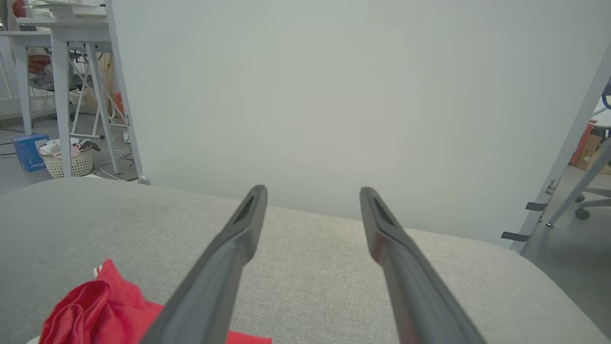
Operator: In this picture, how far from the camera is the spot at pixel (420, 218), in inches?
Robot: Approx. 24.9 inches.
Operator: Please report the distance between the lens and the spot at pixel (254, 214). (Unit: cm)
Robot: Approx. 8.8 centimetres.
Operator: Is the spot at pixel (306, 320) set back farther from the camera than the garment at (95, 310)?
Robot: Yes.
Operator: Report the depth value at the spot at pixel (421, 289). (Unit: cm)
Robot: Approx. 6.2 centimetres.
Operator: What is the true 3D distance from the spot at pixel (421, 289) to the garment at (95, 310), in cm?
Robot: Approx. 27.5 centimetres.
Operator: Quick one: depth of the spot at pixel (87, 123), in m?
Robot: Approx. 2.304 metres.
